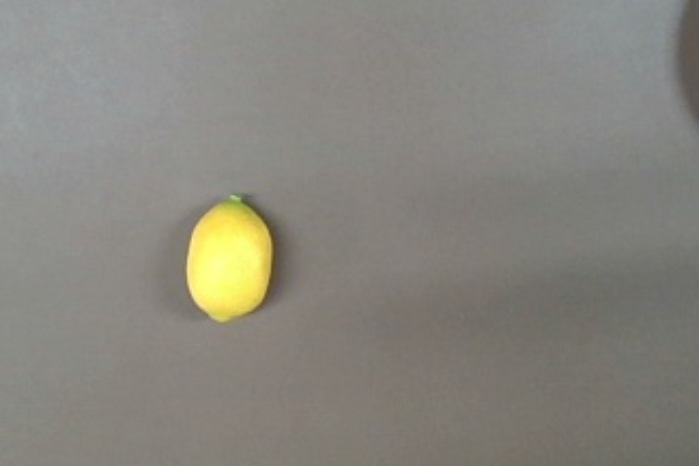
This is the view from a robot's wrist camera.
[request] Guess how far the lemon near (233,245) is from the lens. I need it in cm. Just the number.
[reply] 59.5
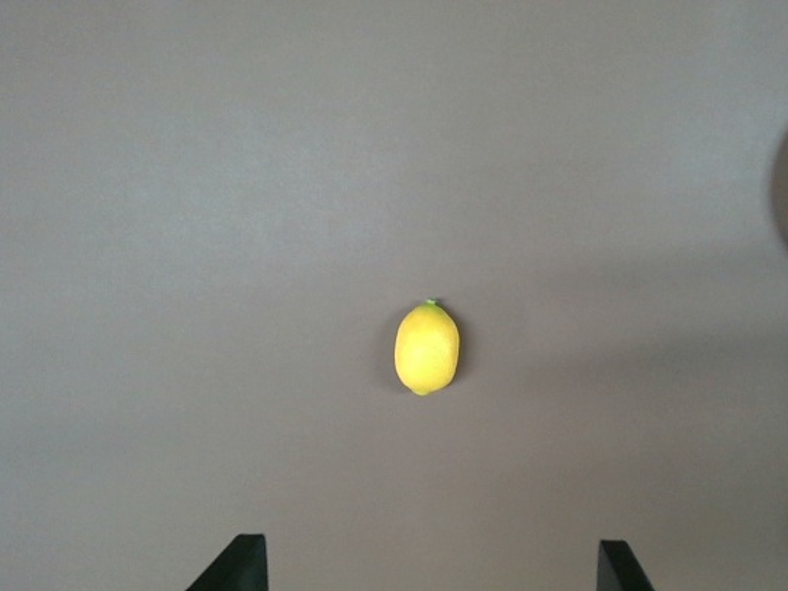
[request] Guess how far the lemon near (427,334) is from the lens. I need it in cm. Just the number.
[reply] 52.7
